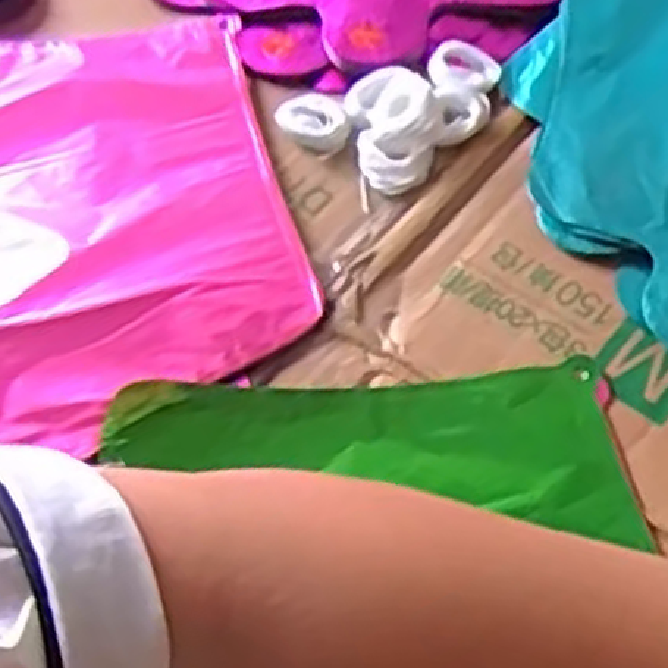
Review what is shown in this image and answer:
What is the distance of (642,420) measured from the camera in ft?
1.234

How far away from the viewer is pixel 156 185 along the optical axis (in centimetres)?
45.3

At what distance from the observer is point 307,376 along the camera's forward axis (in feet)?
1.316

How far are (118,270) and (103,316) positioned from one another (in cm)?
1.9

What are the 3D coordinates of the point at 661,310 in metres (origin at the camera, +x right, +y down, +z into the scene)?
(0.116, -0.008, 0.390)

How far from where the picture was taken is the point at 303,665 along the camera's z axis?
0.670 ft

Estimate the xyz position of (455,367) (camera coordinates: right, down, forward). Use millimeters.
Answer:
(43, 12, 395)

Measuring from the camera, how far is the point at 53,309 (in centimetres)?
42.7

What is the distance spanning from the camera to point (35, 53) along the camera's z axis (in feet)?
1.646

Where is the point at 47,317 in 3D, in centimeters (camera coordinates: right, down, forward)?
(-10.6, -0.6, 42.6)

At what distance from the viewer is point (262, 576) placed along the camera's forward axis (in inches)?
8.13

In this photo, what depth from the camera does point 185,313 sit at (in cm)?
41.8

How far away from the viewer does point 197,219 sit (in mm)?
443

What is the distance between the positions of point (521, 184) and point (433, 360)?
0.282 ft

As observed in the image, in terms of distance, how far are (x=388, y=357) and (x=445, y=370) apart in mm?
22
